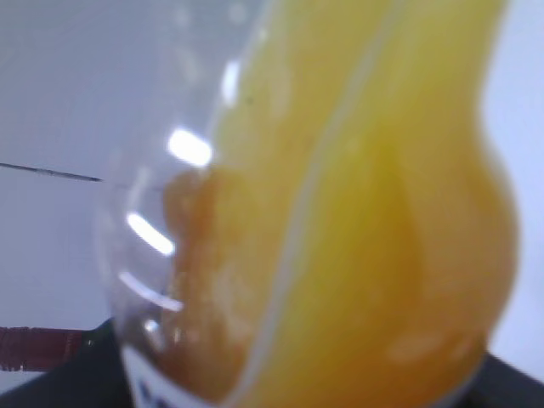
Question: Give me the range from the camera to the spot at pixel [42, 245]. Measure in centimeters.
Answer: Depth: 39.5 cm.

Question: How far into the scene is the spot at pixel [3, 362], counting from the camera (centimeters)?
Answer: That's 29.1 cm.

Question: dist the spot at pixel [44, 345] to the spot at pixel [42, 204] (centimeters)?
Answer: About 13.5 cm, straight-line.

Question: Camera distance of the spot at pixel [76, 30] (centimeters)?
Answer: About 35.3 cm from the camera.

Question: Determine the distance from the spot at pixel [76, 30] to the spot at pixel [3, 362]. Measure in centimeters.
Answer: It's about 26.2 cm.

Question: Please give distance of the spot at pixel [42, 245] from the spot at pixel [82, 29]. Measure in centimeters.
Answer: Estimated: 19.9 cm.

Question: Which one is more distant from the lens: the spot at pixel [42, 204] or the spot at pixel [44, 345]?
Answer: I'd go with the spot at pixel [42, 204].

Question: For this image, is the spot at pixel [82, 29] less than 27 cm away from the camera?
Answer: No.

